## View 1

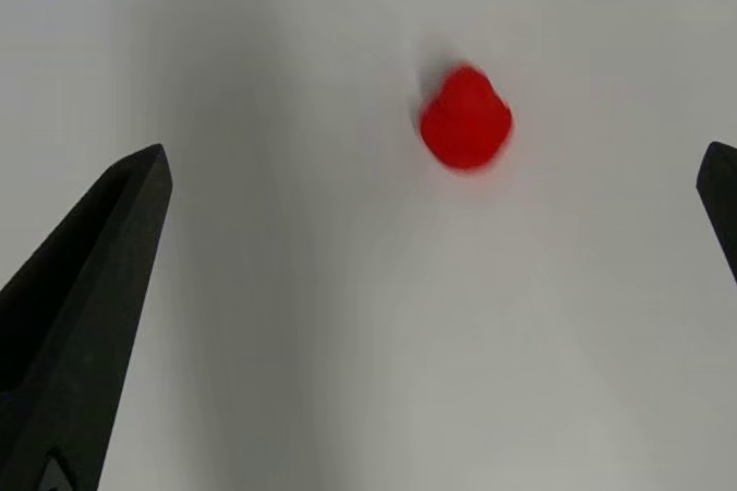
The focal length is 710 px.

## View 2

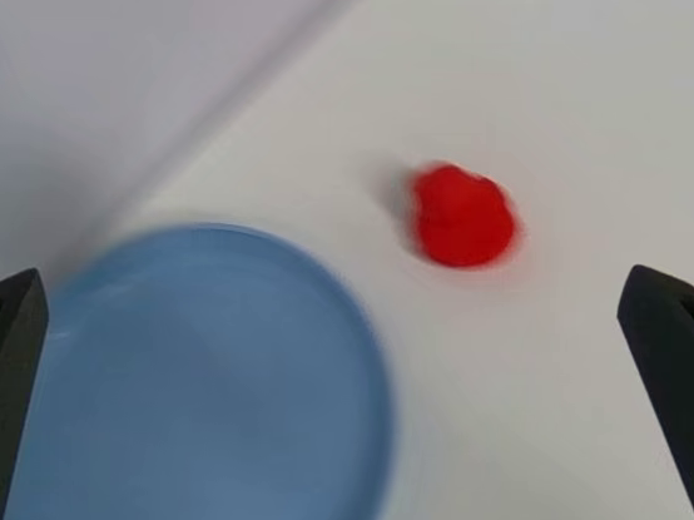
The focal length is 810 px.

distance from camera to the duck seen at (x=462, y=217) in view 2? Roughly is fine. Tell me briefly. About 14 inches.
